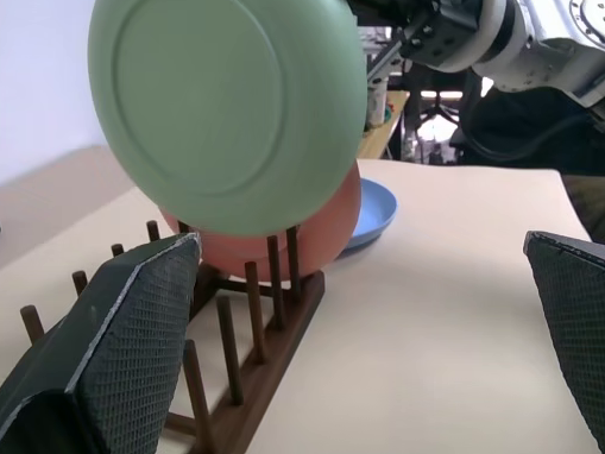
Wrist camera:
Need to know if the spot at <272, 163> is further from the camera than the spot at <298, 310>.
A. Yes B. No
Answer:
B.
Out of the spot at <367, 352> and the spot at <124, 322>, which one is the farther away?
A. the spot at <124, 322> B. the spot at <367, 352>
Answer:
B.
Which is closer to the camera if you compare the spot at <161, 330> and the spot at <344, 405>?
A. the spot at <344, 405> B. the spot at <161, 330>
Answer:
B.
For the log: distance between the spot at <124, 322> and the spot at <367, 352>?
A. 1 in B. 2 in C. 5 in D. 12 in
Answer:
D.
